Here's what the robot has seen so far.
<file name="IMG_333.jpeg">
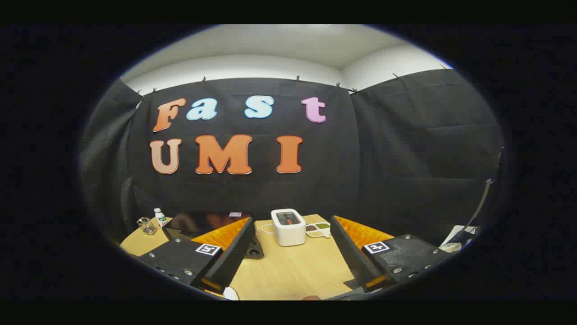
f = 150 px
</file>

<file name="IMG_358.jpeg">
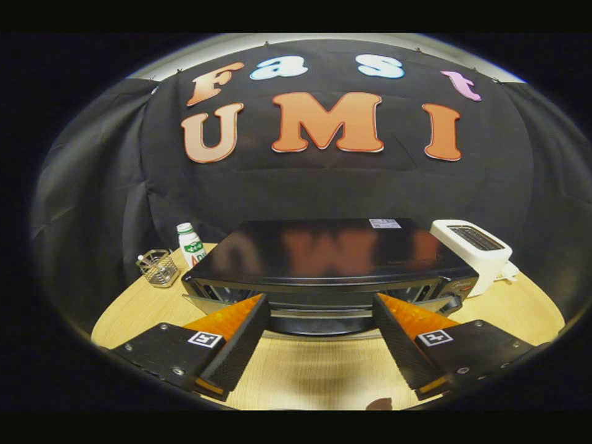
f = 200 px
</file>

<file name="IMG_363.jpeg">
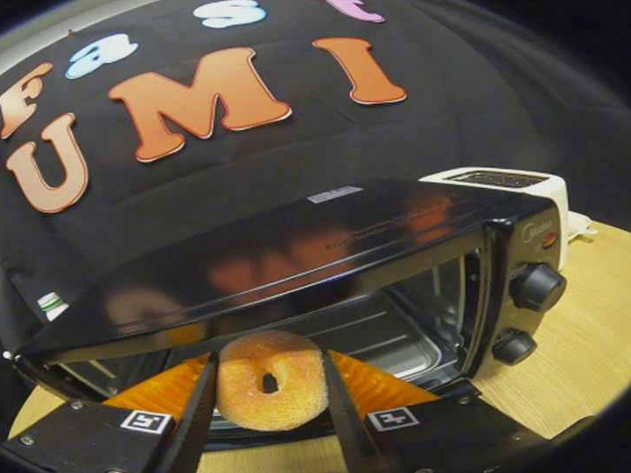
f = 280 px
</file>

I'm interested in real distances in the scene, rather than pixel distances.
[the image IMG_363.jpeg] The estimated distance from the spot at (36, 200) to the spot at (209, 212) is 0.559 m.
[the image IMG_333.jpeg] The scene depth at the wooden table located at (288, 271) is 0.389 m.
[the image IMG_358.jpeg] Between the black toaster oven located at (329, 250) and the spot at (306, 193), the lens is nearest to the black toaster oven located at (329, 250).
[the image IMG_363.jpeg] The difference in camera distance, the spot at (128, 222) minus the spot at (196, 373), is 0.478 m.
